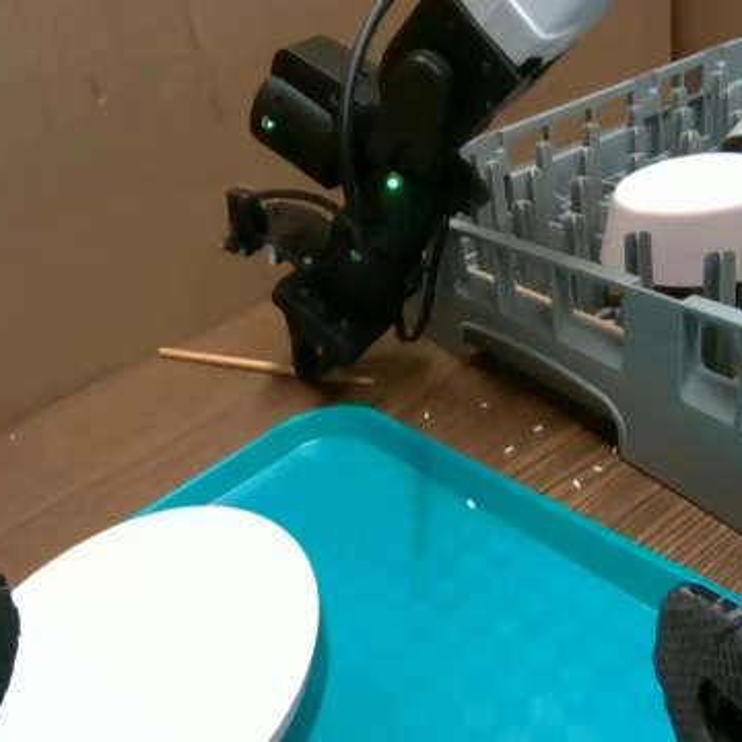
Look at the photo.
Q1. What distance lies between the cup located at [712, 203] and the tips of the gripper?
(A) 17 centimeters
(B) 37 centimeters
(C) 25 centimeters
A1. B

Q2. Which way should the end effector shift to line up with the white plate located at [170, 611], left or right?
(A) left
(B) right
A2. A

Q3. How far in front of the end effector tip, along its axis, is the white plate located at [170, 611]?
(A) 12 centimeters
(B) 18 centimeters
A3. B

